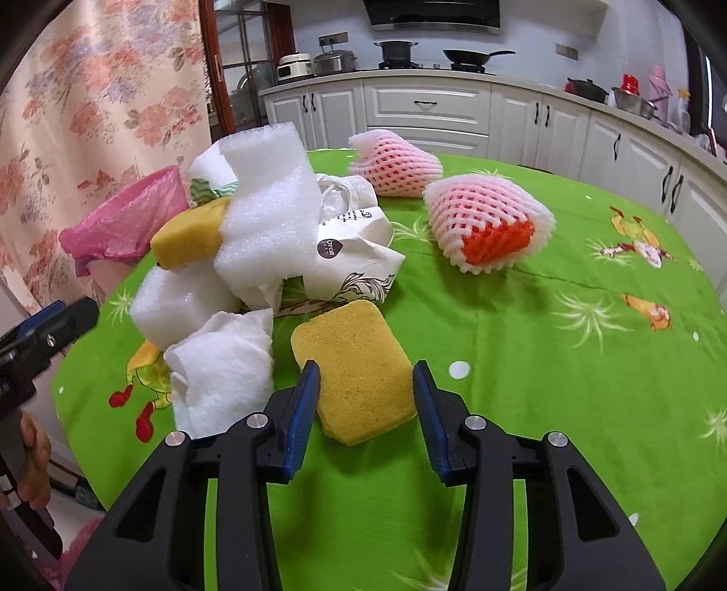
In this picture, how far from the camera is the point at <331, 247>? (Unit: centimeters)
16.7 cm

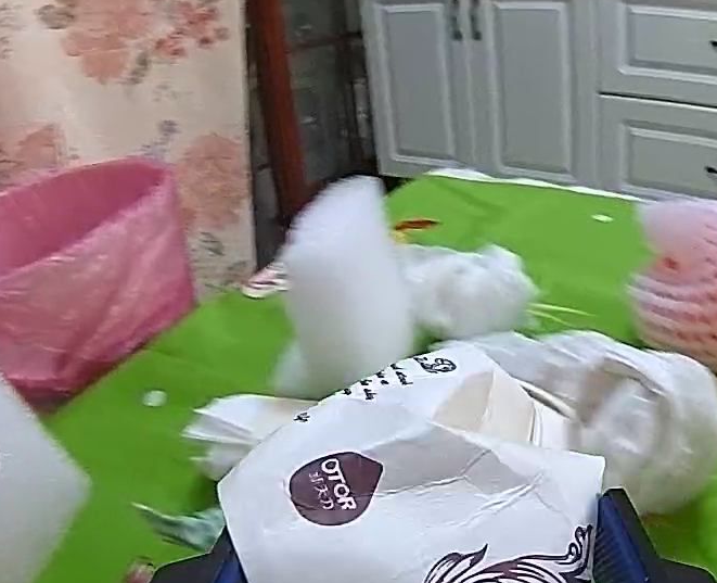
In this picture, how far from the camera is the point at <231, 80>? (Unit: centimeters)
75.6 cm

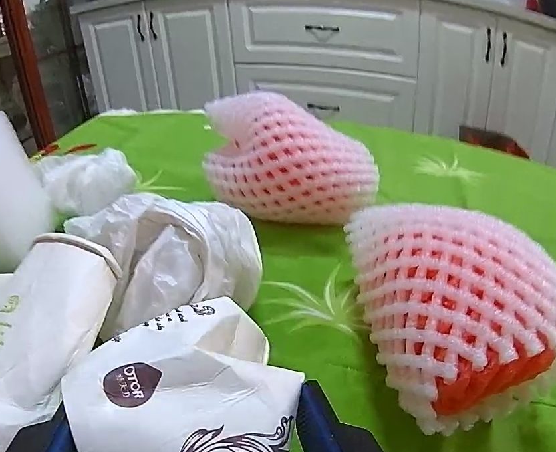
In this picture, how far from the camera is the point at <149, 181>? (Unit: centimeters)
31.1 cm

